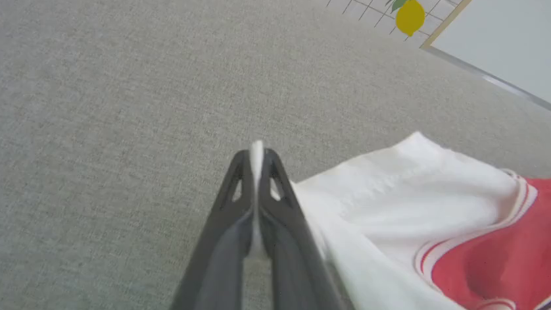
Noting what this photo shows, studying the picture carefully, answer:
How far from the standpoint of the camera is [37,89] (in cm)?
17.5

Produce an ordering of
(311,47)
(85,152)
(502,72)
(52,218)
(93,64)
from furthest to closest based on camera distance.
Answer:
1. (502,72)
2. (311,47)
3. (93,64)
4. (85,152)
5. (52,218)

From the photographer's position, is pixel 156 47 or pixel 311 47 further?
pixel 311 47

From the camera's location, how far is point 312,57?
0.30 metres

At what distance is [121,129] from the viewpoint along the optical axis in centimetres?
18.4

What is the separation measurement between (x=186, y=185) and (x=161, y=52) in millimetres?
109

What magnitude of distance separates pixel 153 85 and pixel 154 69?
0.01 m

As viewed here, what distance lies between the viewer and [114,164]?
0.564 ft

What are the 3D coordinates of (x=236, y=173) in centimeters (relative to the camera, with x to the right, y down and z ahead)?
(-1.2, 0.5, 9.4)

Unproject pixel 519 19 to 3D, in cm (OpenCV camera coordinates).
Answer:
(76.4, -42.5, 103.4)

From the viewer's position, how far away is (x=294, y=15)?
34.1 centimetres

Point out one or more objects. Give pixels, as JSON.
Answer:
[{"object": "garment", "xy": [417, 220]}]

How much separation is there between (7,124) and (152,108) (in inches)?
3.11

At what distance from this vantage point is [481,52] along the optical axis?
1.14 metres

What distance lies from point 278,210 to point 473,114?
36.0cm

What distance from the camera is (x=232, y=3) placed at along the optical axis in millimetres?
303

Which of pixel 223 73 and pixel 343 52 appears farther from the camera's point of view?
pixel 343 52

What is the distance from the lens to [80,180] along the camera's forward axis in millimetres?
161
